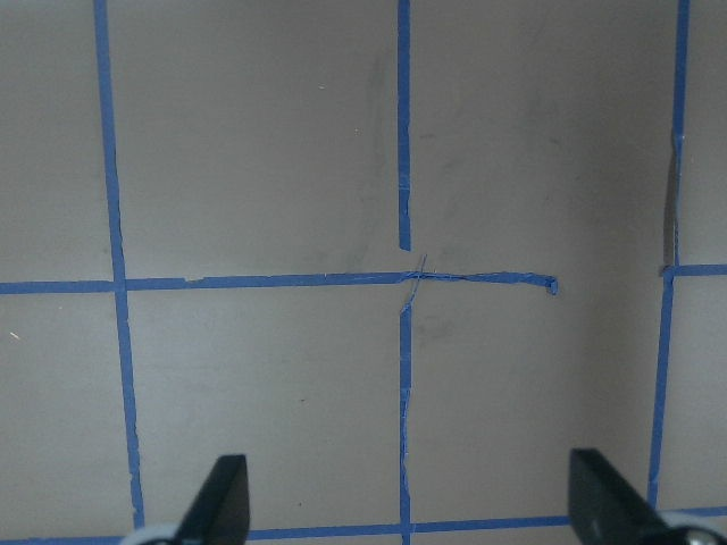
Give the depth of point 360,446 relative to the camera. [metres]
0.481 m.
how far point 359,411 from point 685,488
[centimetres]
32.5 cm.
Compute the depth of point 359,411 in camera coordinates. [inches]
18.7 in.
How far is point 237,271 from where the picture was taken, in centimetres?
45.1 cm.
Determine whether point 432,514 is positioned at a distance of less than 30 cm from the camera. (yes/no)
No.
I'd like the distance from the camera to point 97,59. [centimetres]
41.9 cm.
